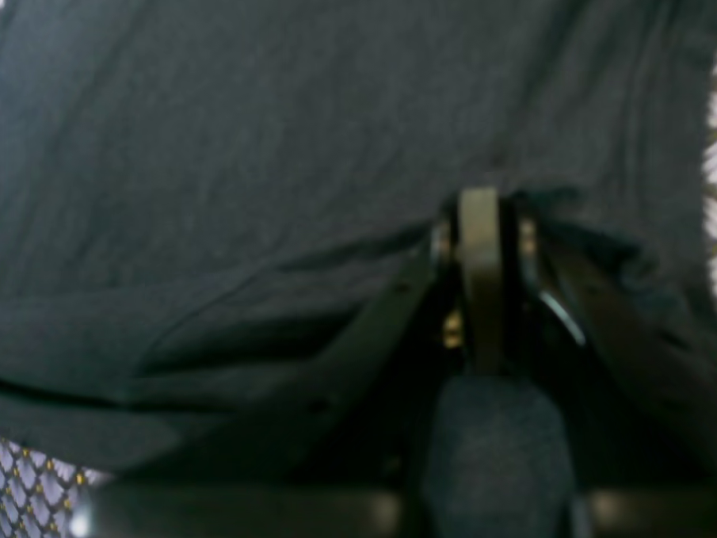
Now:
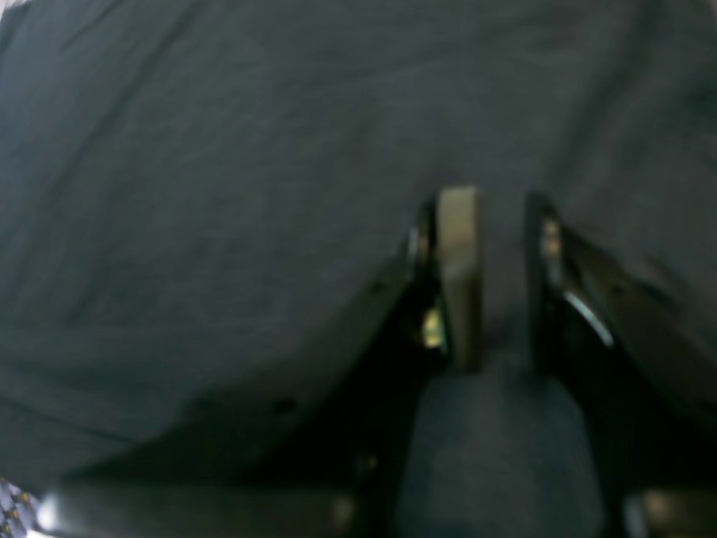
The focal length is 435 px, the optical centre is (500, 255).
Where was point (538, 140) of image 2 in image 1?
[513, 48]
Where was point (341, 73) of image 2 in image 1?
[321, 3]
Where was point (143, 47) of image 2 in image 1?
[133, 0]
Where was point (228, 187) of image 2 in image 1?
[215, 125]
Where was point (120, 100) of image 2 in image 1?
[112, 53]
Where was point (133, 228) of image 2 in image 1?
[127, 174]
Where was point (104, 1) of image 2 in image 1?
out of view
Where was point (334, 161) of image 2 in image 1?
[316, 89]
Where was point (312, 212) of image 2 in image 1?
[296, 141]
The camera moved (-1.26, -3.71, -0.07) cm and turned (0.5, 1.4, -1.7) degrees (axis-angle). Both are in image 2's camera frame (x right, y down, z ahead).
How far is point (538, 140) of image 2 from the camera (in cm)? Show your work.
Same point in image 1: (513, 48)
Lens distortion: small
With the camera's turn undone = (513, 48) rotated by (-0.5, -1.4, 1.7) degrees = (508, 53)
Shift in y = 53 - 140 = -87 px
Pixels from centre = 53 - 255 = -202 px
Depth = (focal length * move down - pixels from centre * move ahead) / shift = (435 * (-3.71) - (-202) * (-0.07)) / (-87) = (-1613.85 - 14.14) / (-87) = -1627.99 / (-87) = 18.7 cm
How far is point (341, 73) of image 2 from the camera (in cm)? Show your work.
Same point in image 1: (321, 3)
Lens distortion: small
With the camera's turn undone = (321, 3) rotated by (-0.5, -1.4, 1.7) degrees = (317, 0)
Shift in y = 0 - 73 = -73 px
Pixels from centre = 0 - 255 = -255 px
Depth = (focal length * move down - pixels from centre * move ahead) / shift = (435 * (-3.71) - (-255) * (-0.07)) / (-73) = (-1613.85 - 17.85) / (-73) = -1631.7 / (-73) = 22.4 cm
